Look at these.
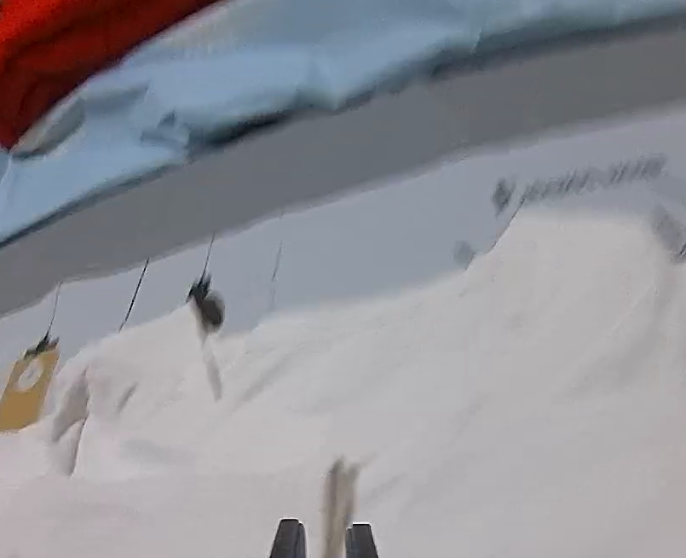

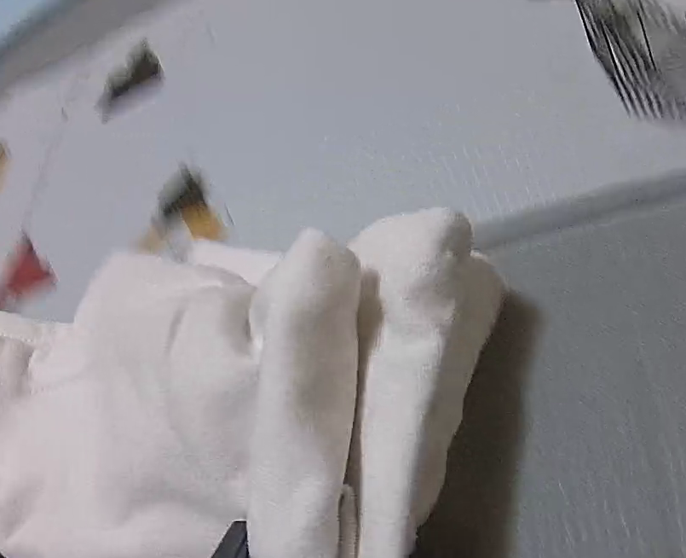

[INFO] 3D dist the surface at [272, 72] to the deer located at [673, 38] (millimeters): 208
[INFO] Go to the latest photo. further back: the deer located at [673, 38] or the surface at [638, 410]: deer located at [673, 38]
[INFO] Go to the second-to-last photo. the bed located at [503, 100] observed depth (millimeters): 539
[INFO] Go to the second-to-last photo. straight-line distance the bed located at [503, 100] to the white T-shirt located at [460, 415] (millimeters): 325
